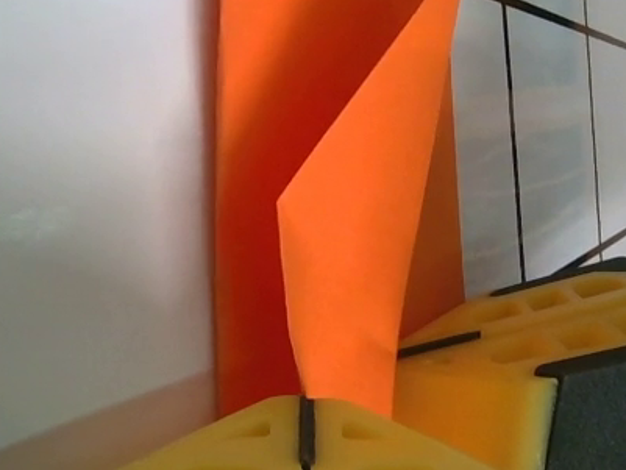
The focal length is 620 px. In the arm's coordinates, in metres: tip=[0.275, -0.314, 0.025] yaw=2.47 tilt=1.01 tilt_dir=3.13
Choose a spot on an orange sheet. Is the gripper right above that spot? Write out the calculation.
Orange sheet: pixel (337, 236)
Going straight down, the gripper lands at: (235, 414)
Offset right in the image ≈ 0.007 m
Offset up in the image ≈ 0.030 m
Image right, in the arm's axes = (cos(yaw), sin(yaw)) = (cos(2.47), sin(2.47)) = (-0.783, 0.622)
Image up, in the arm's axes = (-sin(yaw), cos(yaw)) = (-0.622, -0.783)
Move = offset right * image right + offset up * image up = 0.007 * (-0.783, 0.622) + 0.030 * (-0.622, -0.783) = (-0.024, -0.019) m
New position = tip + move = (0.275, -0.314) + (-0.024, -0.019) = (0.251, -0.333) m
Distance to move = sqrt((-0.024)^2 + (-0.019)^2) = 0.031 m
Lined up (within 0.02 m)? 0.031 >= 0.02, so no
